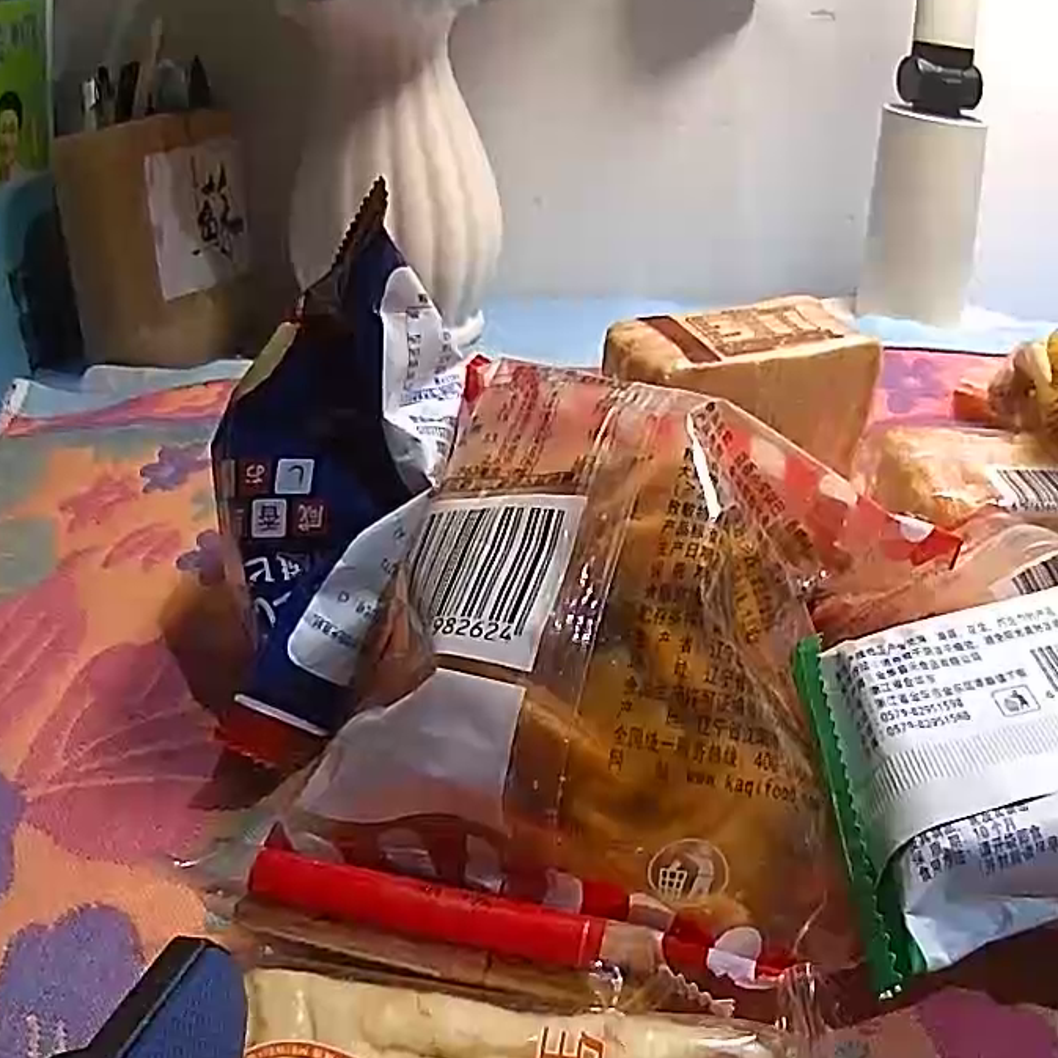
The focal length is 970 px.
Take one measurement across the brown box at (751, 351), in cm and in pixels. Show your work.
Physical size ≈ 6.7 cm
Endpoints: (661, 314), (875, 403)
Apparent size = √((875 − 661)² + (403 − 314)²) = 232 px
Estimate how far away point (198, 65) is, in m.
0.367
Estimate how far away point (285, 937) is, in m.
0.126
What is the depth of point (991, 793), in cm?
13.1
